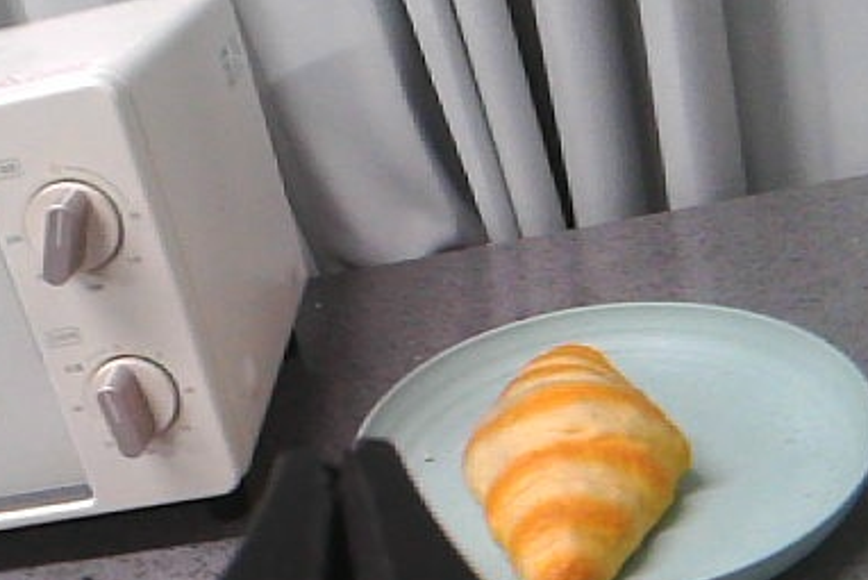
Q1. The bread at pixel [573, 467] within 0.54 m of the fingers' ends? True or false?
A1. true

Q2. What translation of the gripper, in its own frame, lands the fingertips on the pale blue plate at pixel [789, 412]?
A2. right: 0.181 m, down: 0.155 m, forward: 0.290 m

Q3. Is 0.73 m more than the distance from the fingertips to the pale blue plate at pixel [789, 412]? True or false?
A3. true

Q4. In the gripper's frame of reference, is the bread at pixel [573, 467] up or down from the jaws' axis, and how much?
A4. down: 0.146 m

